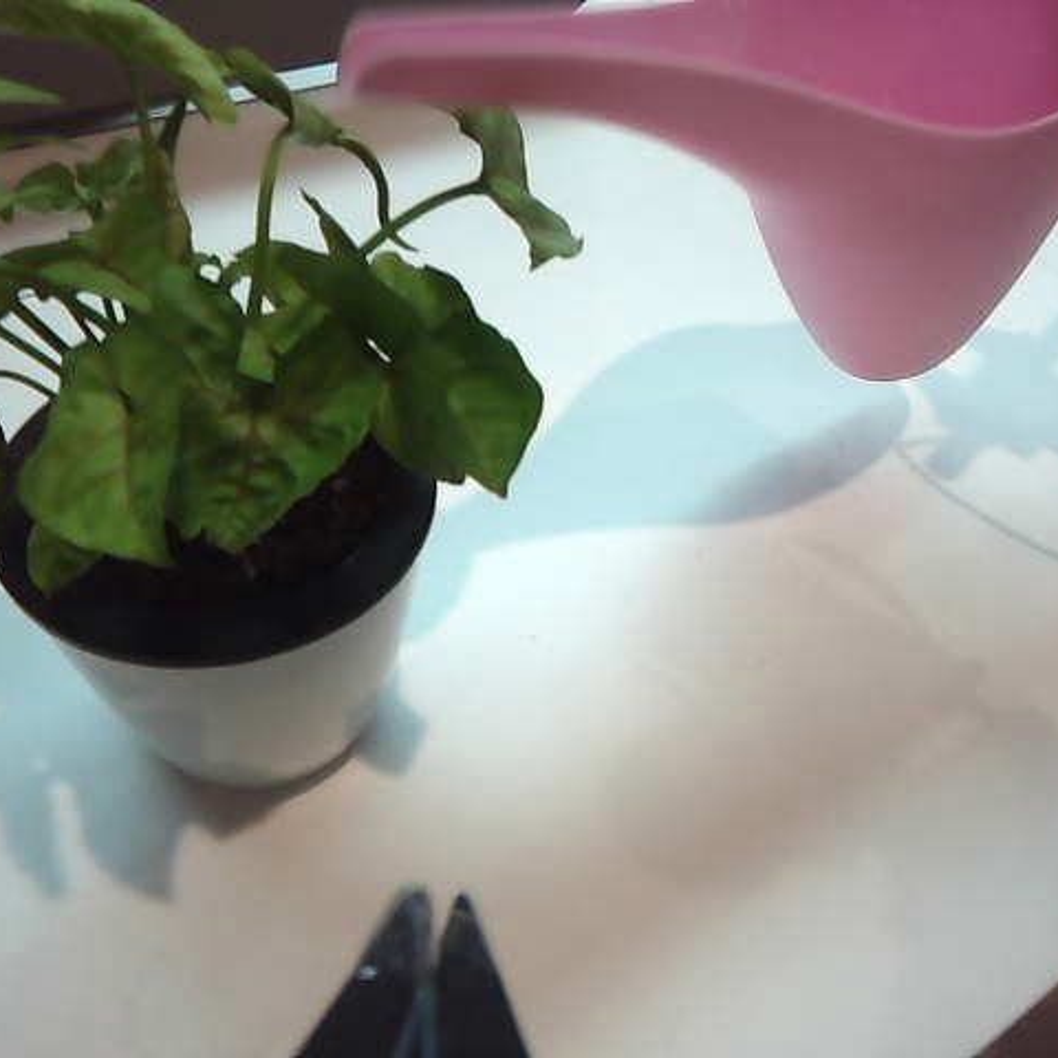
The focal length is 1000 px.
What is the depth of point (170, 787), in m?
0.38
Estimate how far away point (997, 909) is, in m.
0.38
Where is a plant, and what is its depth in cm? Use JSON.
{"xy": [206, 406], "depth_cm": 22.5}
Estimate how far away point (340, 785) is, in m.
0.38
